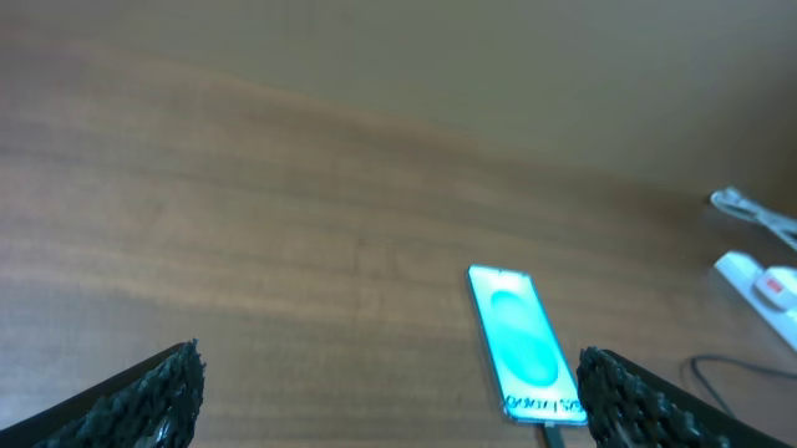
How much does the wrist need to advance for the fingertips to be even with the phone at 529,365 in cm? Digits only.
16.6
How much do the fingers need to go left or right to get in line with the phone at 529,365 in cm? Digits only. Positive means right.
+10.3
